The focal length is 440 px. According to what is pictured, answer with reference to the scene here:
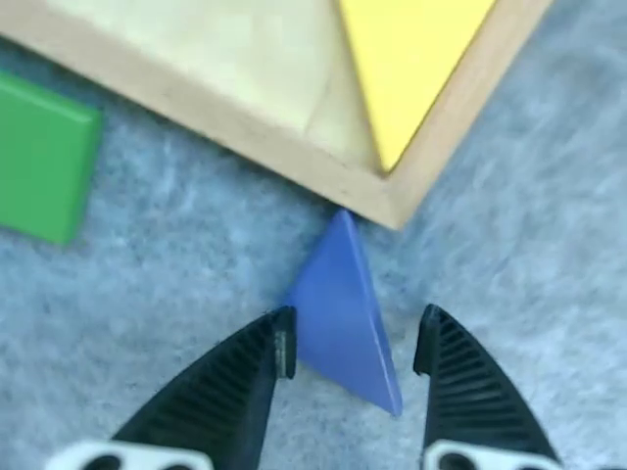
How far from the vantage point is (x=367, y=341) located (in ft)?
0.369

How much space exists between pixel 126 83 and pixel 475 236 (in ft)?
0.292

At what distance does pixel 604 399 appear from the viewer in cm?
13.8

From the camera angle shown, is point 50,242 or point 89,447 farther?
point 50,242

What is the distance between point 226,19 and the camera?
92 mm

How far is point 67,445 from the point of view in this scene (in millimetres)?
153

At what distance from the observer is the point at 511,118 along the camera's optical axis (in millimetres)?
101

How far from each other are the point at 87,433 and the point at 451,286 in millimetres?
130

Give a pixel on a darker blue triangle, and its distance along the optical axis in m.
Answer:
(344,313), 0.112 m

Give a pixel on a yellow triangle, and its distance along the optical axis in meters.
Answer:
(411,50), 0.087 meters

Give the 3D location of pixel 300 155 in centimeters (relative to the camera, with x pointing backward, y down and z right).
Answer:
(-9.8, -1.8, -0.5)

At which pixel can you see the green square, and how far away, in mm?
(43,162), 99 mm

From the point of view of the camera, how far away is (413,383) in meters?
0.137

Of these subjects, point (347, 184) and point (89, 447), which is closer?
point (89, 447)

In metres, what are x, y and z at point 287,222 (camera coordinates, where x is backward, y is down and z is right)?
(-0.114, -0.003, -0.009)

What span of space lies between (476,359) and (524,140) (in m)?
0.052

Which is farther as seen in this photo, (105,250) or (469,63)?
(105,250)

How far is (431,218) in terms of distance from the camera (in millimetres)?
113

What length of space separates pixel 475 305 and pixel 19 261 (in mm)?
127

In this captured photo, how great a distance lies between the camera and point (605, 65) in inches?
3.75
